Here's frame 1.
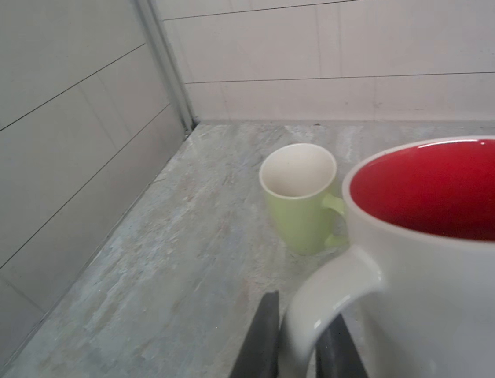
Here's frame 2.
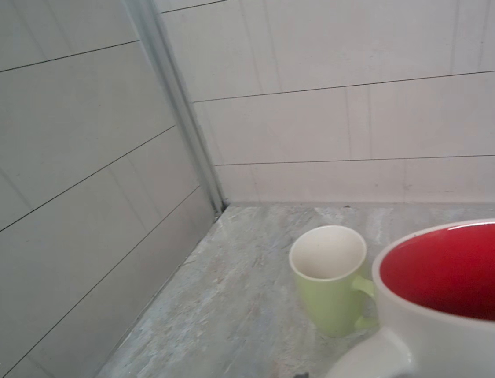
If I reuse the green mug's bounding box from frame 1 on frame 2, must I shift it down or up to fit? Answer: down
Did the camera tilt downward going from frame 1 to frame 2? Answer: no
